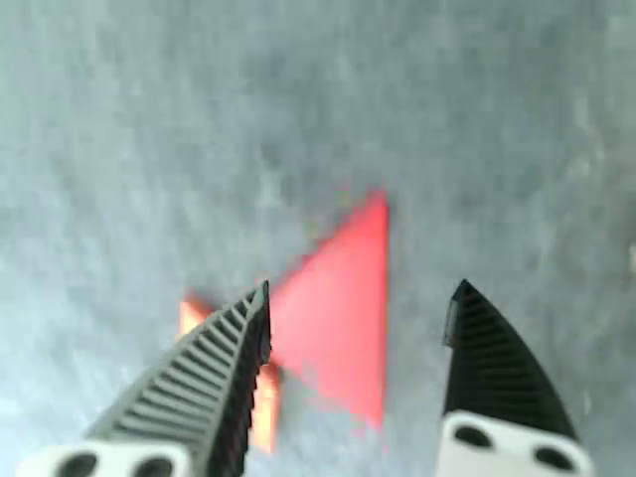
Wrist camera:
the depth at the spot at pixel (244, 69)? 129 millimeters
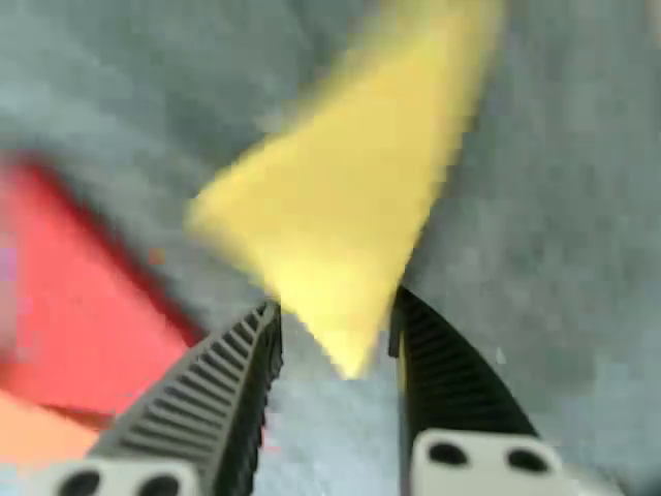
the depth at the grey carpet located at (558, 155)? 112 millimeters
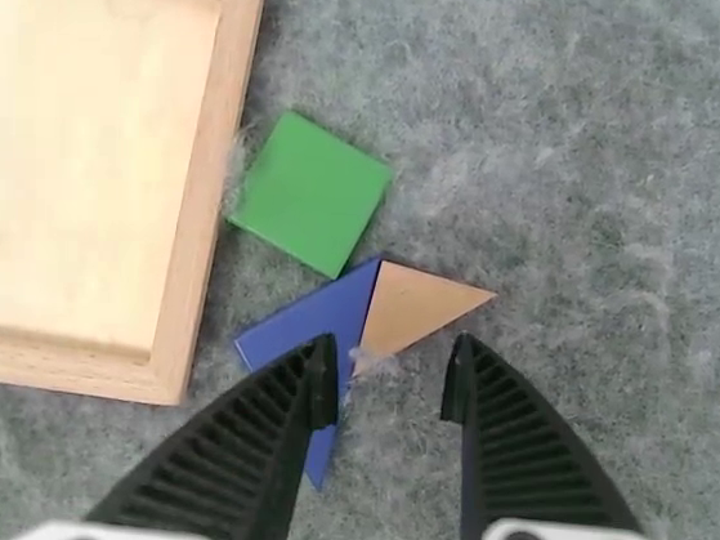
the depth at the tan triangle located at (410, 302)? 166 millimeters
